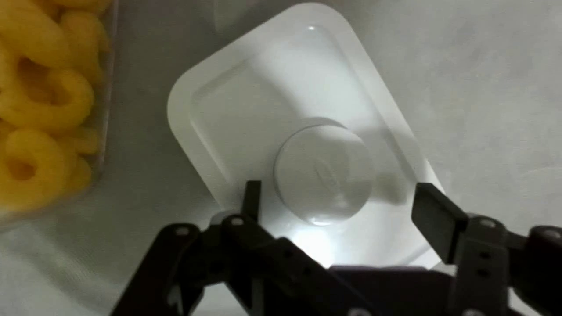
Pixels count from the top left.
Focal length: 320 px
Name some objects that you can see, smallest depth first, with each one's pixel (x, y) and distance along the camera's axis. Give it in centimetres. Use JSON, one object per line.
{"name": "yellow ring snack", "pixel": [25, 28], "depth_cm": 12.9}
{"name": "yellow ring snack", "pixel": [5, 128], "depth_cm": 13.8}
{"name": "yellow ring snack", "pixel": [49, 178], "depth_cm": 14.1}
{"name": "yellow ring snack", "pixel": [72, 102], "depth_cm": 15.1}
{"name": "yellow ring snack", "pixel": [86, 35], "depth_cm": 15.2}
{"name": "white plastic lid", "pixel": [324, 174], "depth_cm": 15.7}
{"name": "white plastic lid", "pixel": [236, 114], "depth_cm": 15.9}
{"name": "yellow ring snack", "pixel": [81, 177], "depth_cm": 16.4}
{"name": "yellow ring snack", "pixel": [84, 141], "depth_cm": 16.9}
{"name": "clear plastic container", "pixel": [98, 119], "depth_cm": 18.3}

